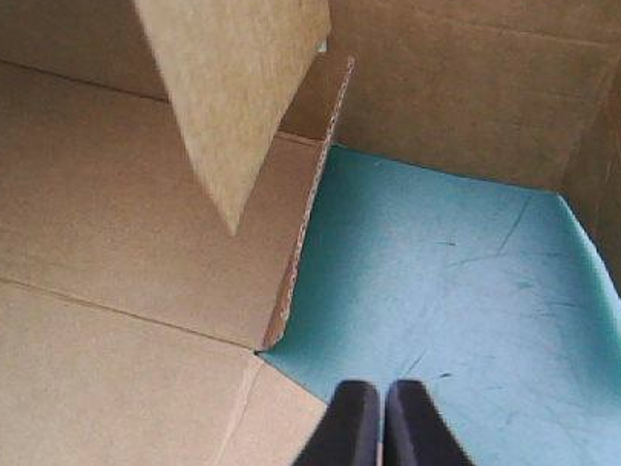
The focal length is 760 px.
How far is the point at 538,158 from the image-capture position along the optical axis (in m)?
0.307

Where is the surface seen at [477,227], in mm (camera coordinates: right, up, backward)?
(72, 2, -322)

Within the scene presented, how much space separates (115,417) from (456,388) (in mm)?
138

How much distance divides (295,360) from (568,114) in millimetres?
146

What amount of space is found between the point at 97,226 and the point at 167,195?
0.033 m

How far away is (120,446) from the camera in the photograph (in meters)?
0.311

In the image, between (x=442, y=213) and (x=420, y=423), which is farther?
(x=442, y=213)

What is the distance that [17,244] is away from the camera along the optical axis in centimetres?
34.3

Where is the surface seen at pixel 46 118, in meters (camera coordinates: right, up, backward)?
(-0.120, 0.052, -0.361)

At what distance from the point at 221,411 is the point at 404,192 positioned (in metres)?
0.120

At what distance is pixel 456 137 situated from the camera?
0.312 m

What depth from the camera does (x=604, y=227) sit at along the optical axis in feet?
0.982

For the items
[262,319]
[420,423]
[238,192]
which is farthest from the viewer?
[262,319]

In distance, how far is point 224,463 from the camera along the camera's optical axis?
0.304 meters

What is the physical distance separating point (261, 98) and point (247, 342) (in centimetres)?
11.6

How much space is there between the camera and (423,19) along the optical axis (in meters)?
0.255

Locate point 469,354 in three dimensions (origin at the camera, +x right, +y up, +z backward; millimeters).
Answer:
(65, -50, -307)

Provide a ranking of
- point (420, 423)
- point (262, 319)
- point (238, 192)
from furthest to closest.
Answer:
point (262, 319), point (238, 192), point (420, 423)

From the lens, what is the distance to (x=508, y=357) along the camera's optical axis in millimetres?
305

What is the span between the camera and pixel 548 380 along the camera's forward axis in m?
0.300

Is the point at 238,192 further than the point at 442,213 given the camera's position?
No

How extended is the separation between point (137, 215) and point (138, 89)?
0.061 m
